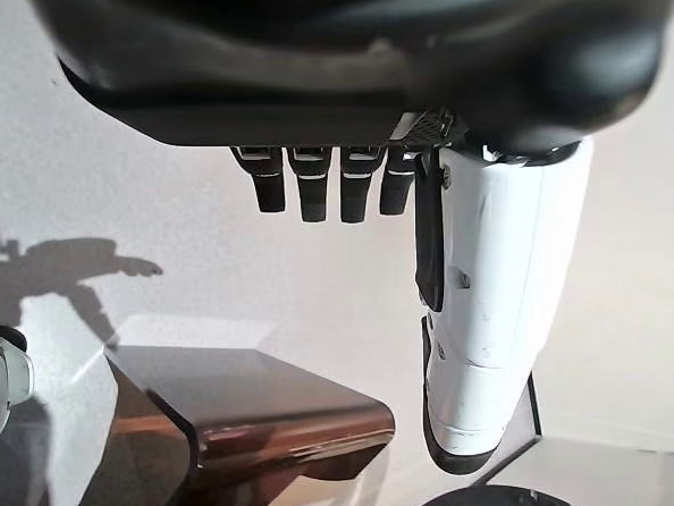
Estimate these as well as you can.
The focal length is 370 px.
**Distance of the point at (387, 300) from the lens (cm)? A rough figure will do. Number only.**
103

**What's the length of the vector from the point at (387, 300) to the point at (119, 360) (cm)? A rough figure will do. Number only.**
70

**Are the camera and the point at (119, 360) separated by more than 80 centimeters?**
No

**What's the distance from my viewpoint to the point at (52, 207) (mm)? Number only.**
522

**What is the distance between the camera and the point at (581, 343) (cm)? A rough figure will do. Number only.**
144

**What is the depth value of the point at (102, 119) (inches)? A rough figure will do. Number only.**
23

